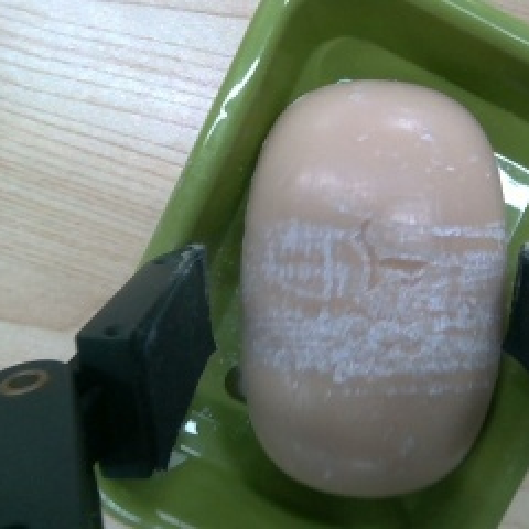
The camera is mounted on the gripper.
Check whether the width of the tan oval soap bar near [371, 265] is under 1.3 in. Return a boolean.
False
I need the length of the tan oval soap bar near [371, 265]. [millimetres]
70 mm, roughly.
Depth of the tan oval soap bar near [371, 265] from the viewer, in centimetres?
About 7.5 cm from the camera.
